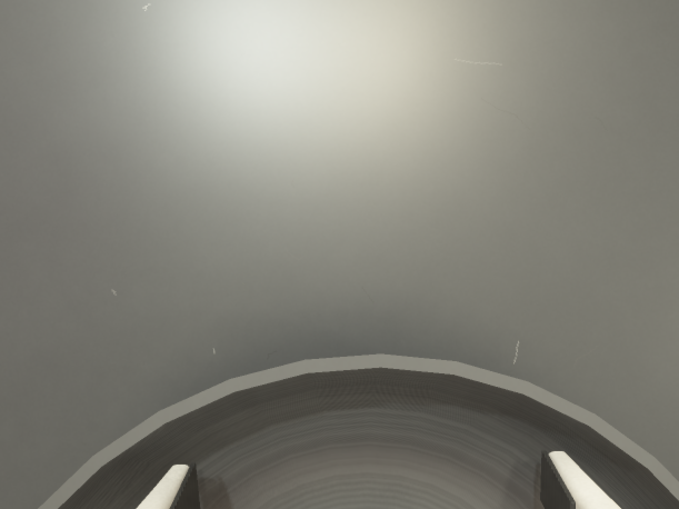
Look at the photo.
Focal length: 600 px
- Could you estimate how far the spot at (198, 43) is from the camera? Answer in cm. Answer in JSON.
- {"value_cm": 18.7}
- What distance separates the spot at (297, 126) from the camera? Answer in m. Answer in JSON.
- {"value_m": 0.186}
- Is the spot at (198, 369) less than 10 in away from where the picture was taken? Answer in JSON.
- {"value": true}
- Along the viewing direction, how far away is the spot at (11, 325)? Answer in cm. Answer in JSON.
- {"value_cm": 18.5}
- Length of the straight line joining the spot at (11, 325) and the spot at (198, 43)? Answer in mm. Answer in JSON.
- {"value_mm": 103}
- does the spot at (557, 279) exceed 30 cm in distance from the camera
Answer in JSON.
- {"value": false}
